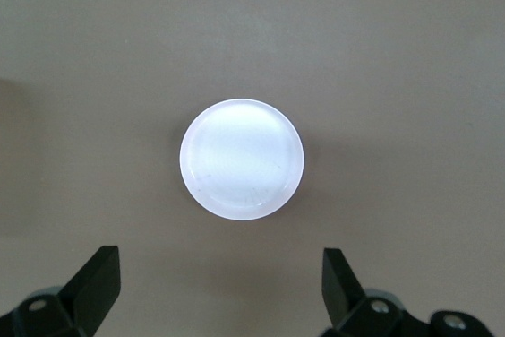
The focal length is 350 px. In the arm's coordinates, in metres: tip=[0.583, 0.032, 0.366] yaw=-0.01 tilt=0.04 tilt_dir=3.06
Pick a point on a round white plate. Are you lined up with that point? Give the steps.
Round white plate: at (242, 158)
Where the gripper would land: (248, 142)
Error right in the picture ≈ -0.010 m
Error up in the picture ≈ -0.024 m
Picture right, in the arm's axes = (cos(yaw), sin(yaw)) = (cos(-0.01), sin(-0.01)) = (1.000, -0.010)
Picture up, in the arm's axes = (-sin(yaw), cos(yaw)) = (0.010, 1.000)
Move = error right · picture right + error up · picture up = -0.010 · (1.000, -0.010) + (-0.024) · (0.010, 1.000) = (-0.010, -0.024) m
Target = tip + move = (0.583, 0.032) + (-0.010, -0.024) = (0.573, 0.008) m
Length of the move = √((-0.010)² + (-0.024)²) = 0.026 m
Lined up (within 0.02 m)? 0.026 ≥ 0.02, so no
